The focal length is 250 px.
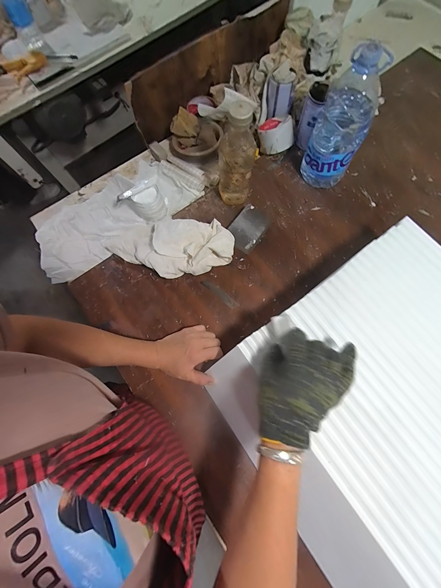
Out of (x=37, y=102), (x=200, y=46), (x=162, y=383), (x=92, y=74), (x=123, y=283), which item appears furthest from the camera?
(x=92, y=74)

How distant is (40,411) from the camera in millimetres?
218

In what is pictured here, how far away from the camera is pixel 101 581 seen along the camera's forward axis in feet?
0.560

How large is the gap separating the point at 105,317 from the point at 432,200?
828mm

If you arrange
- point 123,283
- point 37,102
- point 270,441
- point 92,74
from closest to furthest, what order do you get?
point 270,441
point 123,283
point 37,102
point 92,74

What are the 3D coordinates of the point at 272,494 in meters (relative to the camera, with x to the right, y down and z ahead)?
(0.057, 0.219, 0.267)

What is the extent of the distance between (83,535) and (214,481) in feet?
1.026

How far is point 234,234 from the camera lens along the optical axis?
0.564 meters

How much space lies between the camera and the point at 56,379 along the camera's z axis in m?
0.258

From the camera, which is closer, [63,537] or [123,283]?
[63,537]

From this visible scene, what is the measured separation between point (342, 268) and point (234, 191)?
28.8 centimetres

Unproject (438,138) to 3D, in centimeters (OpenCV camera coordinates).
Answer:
(58.9, -42.1, 66.3)

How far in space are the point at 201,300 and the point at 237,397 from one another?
0.218m

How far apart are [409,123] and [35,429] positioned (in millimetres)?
1010

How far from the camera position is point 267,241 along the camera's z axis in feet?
1.914

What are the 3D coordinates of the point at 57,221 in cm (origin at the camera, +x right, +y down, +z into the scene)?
(-44.7, -19.8, 67.1)

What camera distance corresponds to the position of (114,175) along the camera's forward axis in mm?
714

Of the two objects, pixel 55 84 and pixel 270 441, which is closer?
pixel 270 441

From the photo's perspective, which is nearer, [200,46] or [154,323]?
[154,323]

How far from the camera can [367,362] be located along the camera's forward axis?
42.9cm

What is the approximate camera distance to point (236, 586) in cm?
24.4

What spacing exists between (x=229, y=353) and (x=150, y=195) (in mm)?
442

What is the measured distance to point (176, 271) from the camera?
53.9cm
